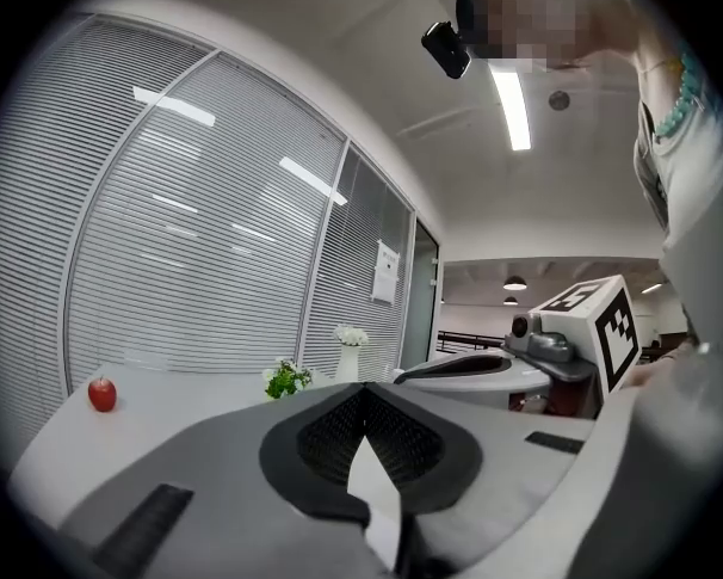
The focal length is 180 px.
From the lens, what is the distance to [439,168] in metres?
2.64

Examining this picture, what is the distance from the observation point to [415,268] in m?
2.25

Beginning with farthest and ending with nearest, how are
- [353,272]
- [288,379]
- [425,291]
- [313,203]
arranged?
[425,291], [353,272], [313,203], [288,379]

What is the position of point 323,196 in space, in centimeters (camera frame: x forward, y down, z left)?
(108.6, -60.7, 24.6)

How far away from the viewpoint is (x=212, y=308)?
2.126ft

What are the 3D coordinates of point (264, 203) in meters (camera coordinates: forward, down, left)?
(0.809, -0.440, 0.498)

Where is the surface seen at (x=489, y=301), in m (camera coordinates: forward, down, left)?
(4.417, 0.332, -3.604)

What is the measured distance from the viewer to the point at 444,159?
2.42 m

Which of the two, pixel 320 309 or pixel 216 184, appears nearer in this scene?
pixel 216 184

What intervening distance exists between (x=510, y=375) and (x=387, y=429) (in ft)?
0.29

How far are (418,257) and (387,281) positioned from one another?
0.98 metres

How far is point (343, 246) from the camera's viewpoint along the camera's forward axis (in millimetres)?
1212

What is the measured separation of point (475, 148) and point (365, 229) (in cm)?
247.6

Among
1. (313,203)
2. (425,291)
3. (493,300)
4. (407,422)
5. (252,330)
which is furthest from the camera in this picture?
(493,300)

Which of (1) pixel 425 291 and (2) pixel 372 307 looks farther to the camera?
(1) pixel 425 291

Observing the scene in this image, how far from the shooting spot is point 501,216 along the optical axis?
234.7 centimetres

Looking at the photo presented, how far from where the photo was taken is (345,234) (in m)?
1.23

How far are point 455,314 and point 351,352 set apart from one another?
5501 millimetres

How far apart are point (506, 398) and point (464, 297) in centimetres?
553.7

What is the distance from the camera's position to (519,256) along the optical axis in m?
2.08

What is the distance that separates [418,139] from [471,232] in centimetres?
165.5

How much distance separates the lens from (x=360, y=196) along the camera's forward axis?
4.409 ft

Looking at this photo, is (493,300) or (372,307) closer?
(372,307)
